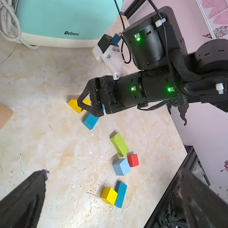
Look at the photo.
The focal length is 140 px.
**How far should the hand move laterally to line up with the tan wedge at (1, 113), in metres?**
left: 0.189 metres

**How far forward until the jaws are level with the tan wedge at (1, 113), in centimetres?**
14.8 centimetres

